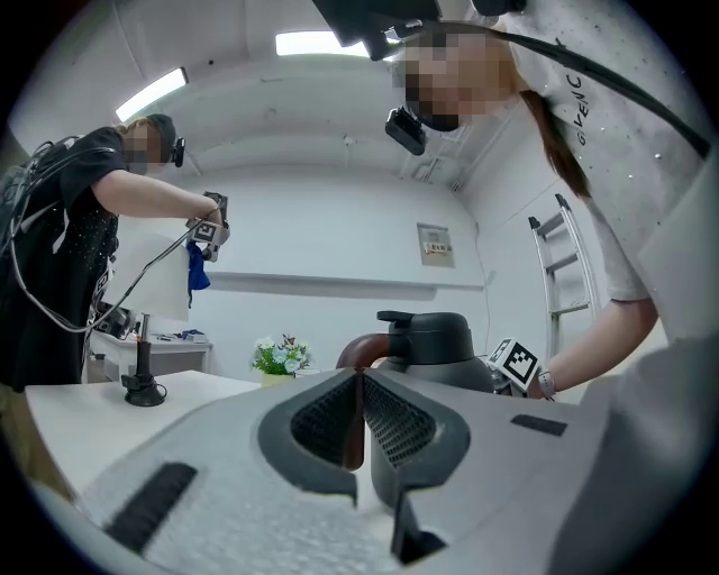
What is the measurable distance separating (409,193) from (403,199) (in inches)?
6.55

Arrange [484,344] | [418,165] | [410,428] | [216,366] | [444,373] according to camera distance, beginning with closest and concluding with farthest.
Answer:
[410,428]
[444,373]
[216,366]
[484,344]
[418,165]

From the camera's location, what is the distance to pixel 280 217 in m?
1.795

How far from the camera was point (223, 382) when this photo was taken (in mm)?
454

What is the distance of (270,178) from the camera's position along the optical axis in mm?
1929

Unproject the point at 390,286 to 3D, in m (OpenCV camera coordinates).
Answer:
(0.338, 0.018, 1.868)

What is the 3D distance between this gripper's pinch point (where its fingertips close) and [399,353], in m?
0.047

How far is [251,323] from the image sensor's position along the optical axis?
1.550 meters

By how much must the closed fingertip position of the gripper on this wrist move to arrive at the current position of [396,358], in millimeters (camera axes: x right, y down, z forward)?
(29, 21, 52)

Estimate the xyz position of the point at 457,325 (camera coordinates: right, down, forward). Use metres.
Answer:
(0.098, 0.040, 0.153)

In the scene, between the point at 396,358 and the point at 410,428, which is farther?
the point at 396,358

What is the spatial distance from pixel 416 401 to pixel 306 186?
2.416 meters

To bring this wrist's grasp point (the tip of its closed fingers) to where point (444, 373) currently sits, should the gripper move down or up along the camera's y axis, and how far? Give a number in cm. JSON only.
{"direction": "down", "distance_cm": 2.3}

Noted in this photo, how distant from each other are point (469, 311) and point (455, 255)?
73.5 centimetres

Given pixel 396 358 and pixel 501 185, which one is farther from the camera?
pixel 501 185

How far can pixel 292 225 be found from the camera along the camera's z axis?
5.863 feet

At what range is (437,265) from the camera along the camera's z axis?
1.920 m

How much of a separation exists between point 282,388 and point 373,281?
5.651 feet

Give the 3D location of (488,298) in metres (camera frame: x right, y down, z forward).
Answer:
(1.653, 0.167, 1.885)

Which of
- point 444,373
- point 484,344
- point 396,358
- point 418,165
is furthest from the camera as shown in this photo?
point 418,165

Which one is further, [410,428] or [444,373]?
[444,373]

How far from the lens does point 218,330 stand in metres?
1.467

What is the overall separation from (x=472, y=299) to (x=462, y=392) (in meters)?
2.327

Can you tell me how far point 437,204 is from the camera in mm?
2199

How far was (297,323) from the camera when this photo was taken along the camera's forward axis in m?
1.627

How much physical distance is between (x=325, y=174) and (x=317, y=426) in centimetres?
258.1

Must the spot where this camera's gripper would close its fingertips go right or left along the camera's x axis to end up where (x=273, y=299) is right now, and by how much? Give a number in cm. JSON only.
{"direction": "left", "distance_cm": 90.9}
